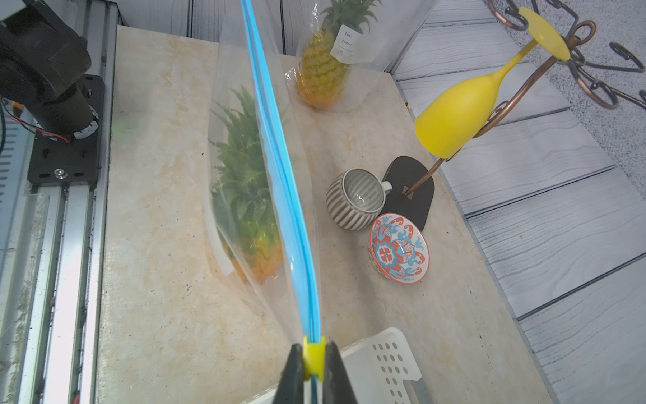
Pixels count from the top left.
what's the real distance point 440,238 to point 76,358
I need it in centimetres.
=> Just about 59.6 cm.
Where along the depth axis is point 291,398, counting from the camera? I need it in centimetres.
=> Close to 6.4 cm.
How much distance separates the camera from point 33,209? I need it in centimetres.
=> About 29.4 cm from the camera.
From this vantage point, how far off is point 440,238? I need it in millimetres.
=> Around 522 mm.
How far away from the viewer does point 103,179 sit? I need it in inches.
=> Close to 13.4 in.
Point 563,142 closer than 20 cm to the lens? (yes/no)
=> no
